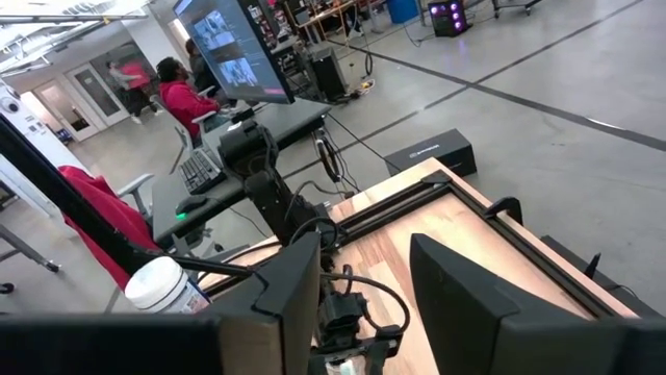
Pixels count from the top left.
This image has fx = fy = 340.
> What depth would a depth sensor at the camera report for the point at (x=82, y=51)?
4.74 m.
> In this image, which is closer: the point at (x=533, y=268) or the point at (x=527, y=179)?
The point at (x=533, y=268).
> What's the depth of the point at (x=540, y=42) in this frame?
3.46 m.
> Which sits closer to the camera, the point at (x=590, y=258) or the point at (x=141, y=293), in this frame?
The point at (x=141, y=293).
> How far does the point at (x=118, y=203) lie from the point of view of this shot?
1.68 m.
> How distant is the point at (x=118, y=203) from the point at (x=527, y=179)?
2.28 m.
